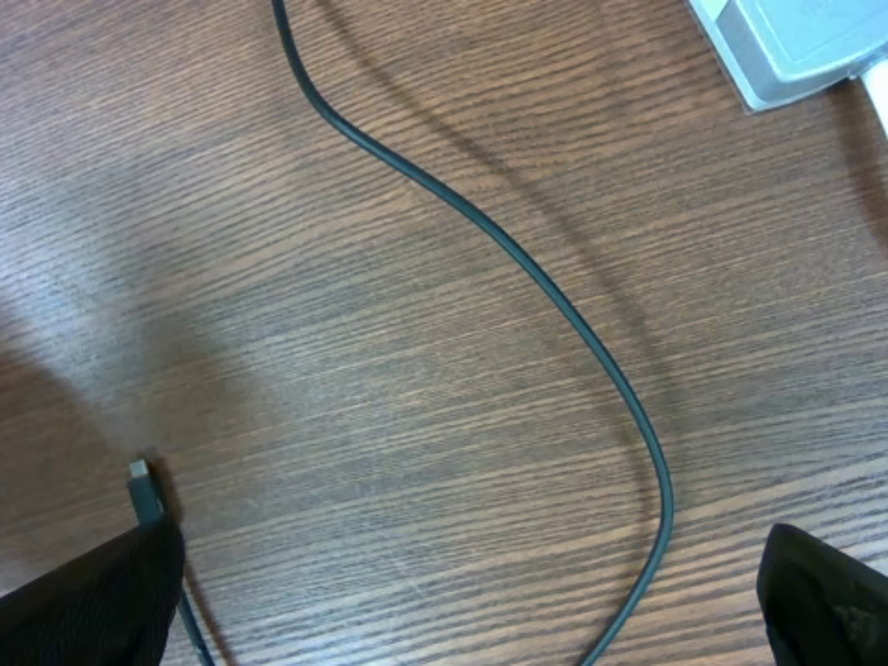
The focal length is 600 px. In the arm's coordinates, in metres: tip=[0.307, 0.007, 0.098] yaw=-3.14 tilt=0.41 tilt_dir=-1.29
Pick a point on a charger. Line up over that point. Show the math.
Charger: pixel (796, 45)
Spot straight below the gripper: (511, 424)
Gap right in the picture ≈ 0.079 m
Gap up in the picture ≈ 0.113 m
Picture right, in the arm's axes = (cos(yaw), sin(yaw)) = (cos(-3.14), sin(-3.14)) = (-1.000, -0.002)
Picture up, in the arm's axes = (-sin(yaw), cos(yaw)) = (0.002, -1.000)
Move = gap right × picture right + gap up × picture up = 0.079 × (-1.000, -0.002) + 0.113 × (0.002, -1.000) = (-0.079, -0.113) m
Target = tip + move = (0.307, 0.007) + (-0.079, -0.113) = (0.228, -0.106) m
Length of the move = √((-0.079)² + (-0.113)²) = 0.138 m
Lined up before moving (within 0.02 m)? 0.138 ≥ 0.02, so no
